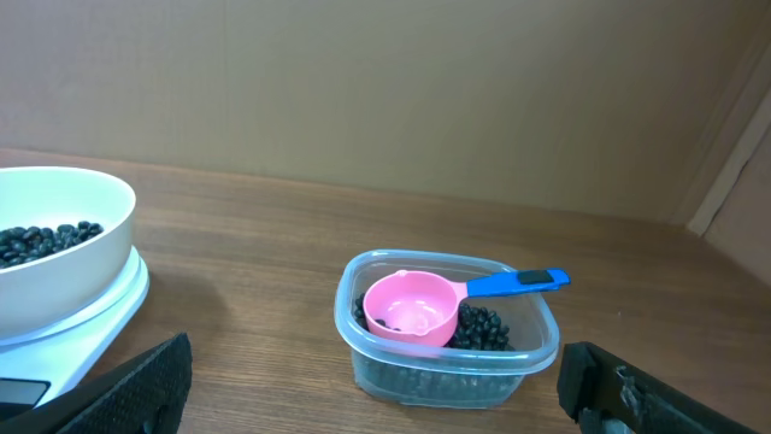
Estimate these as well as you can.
Work out how far left or right the scoop is from the claw. [cm] Format: JSON Positive means right.
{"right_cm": 2.6}
i need the depth for the scoop
[cm] Format: JSON
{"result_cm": 32.9}
Is the target, the blue handle, left or right of where the fingers are? Format: JSON
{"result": "right"}
From the wrist camera view, is the bowl at (52, 197) on the gripper's left side? Format: JSON
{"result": true}
